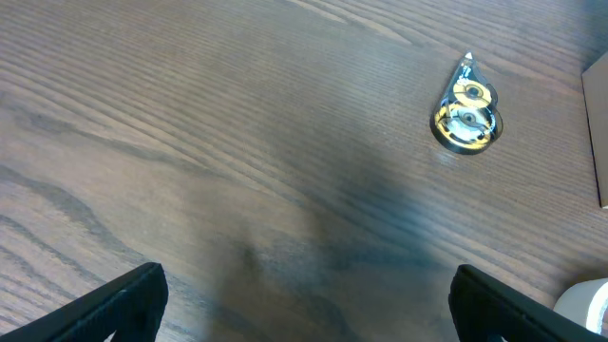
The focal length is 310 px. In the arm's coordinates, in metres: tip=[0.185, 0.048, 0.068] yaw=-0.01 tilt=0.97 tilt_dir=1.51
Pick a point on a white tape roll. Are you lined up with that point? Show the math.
White tape roll: pixel (581, 304)
Spot straight below the gripper: (293, 307)
Offset right in the picture ≈ 0.146 m
Offset up in the picture ≈ 0.000 m
Picture right, in the arm's axes = (cos(yaw), sin(yaw)) = (cos(-0.01), sin(-0.01)) = (1.000, -0.010)
Picture up, in the arm's axes = (-sin(yaw), cos(yaw)) = (0.010, 1.000)
Move = offset right · picture right + offset up · picture up = 0.146 · (1.000, -0.010) + 0.000 · (0.010, 1.000) = (0.146, -0.001) m
New position = tip + move = (0.185, 0.048) + (0.146, -0.001) = (0.331, 0.047) m
Length of the move = √(0.146² + (-0.001)²) = 0.146 m
Lined up (within 0.02 m)? 0.146 ≥ 0.02, so no
